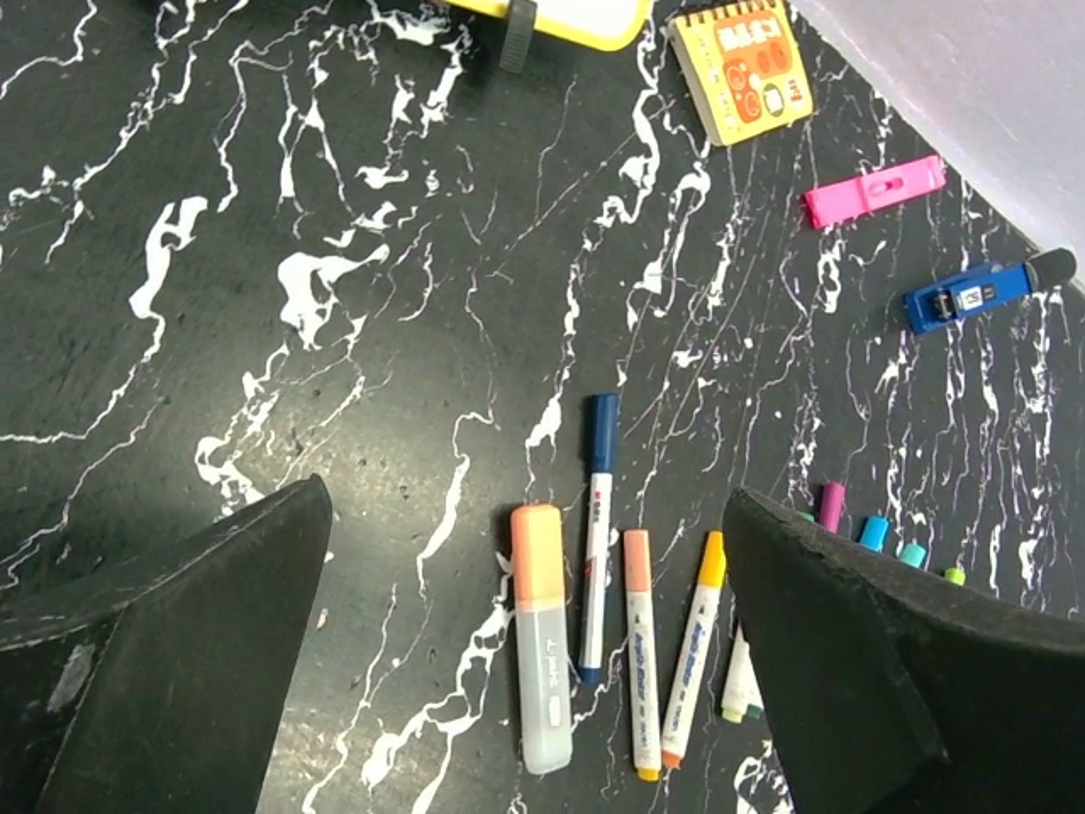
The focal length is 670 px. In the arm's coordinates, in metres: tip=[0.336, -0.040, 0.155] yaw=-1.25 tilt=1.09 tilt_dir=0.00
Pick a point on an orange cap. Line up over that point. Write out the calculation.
Orange cap: pixel (536, 524)
Spot straight below the gripper: (343, 495)
Gap right in the image ≈ 0.081 m
Gap up in the image ≈ -0.012 m
Image right, in the arm's axes = (cos(yaw), sin(yaw)) = (cos(-1.25), sin(-1.25)) = (0.315, -0.949)
Image up, in the arm's axes = (-sin(yaw), cos(yaw)) = (0.949, 0.315)
Move = gap right · image right + gap up · image up = 0.081 · (0.315, -0.949) + (-0.012) · (0.949, 0.315) = (0.014, -0.081) m
Target = tip + move = (0.336, -0.040) + (0.014, -0.081) = (0.350, -0.121) m
Distance to move = √(0.014² + (-0.081)²) = 0.082 m
Lined up before the move (within 0.02 m)? 0.082 ≥ 0.02, so no
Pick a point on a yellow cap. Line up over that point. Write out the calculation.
Yellow cap: pixel (706, 575)
Spot straight below the gripper: (343, 495)
Gap right in the image ≈ 0.195 m
Gap up in the image ≈ -0.042 m
Image right, in the arm's axes = (cos(yaw), sin(yaw)) = (cos(-1.25), sin(-1.25)) = (0.315, -0.949)
Image up, in the arm's axes = (-sin(yaw), cos(yaw)) = (0.949, 0.315)
Move = gap right · image right + gap up · image up = 0.195 · (0.315, -0.949) + (-0.042) · (0.949, 0.315) = (0.022, -0.198) m
Target = tip + move = (0.336, -0.040) + (0.022, -0.198) = (0.358, -0.238) m
Distance to move = √(0.022² + (-0.198)²) = 0.199 m
Lined up before the move (within 0.02 m)? 0.199 ≥ 0.02, so no
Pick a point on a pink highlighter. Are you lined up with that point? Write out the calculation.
Pink highlighter: pixel (868, 194)
Spot straight below the gripper: (343, 495)
Gap right in the image ≈ 0.356 m
Gap up in the image ≈ 0.214 m
Image right, in the arm's axes = (cos(yaw), sin(yaw)) = (cos(-1.25), sin(-1.25)) = (0.315, -0.949)
Image up, in the arm's axes = (-sin(yaw), cos(yaw)) = (0.949, 0.315)
Move = gap right · image right + gap up · image up = 0.356 · (0.315, -0.949) + 0.214 · (0.949, 0.315) = (0.315, -0.270) m
Target = tip + move = (0.336, -0.040) + (0.315, -0.270) = (0.651, -0.310) m
Distance to move = √(0.315² + (-0.270)²) = 0.415 m
Lined up (within 0.02 m)? 0.415 ≥ 0.02, so no
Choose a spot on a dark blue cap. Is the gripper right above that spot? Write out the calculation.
Dark blue cap: pixel (604, 406)
Spot straight below the gripper: (343, 495)
Gap right in the image ≈ 0.125 m
Gap up in the image ≈ 0.045 m
Image right, in the arm's axes = (cos(yaw), sin(yaw)) = (cos(-1.25), sin(-1.25)) = (0.315, -0.949)
Image up, in the arm's axes = (-sin(yaw), cos(yaw)) = (0.949, 0.315)
Move = gap right · image right + gap up · image up = 0.125 · (0.315, -0.949) + 0.045 · (0.949, 0.315) = (0.082, -0.104) m
Target = tip + move = (0.336, -0.040) + (0.082, -0.104) = (0.418, -0.144) m
Distance to move = √(0.082² + (-0.104)²) = 0.132 m
Lined up (within 0.02 m)? 0.132 ≥ 0.02, so no
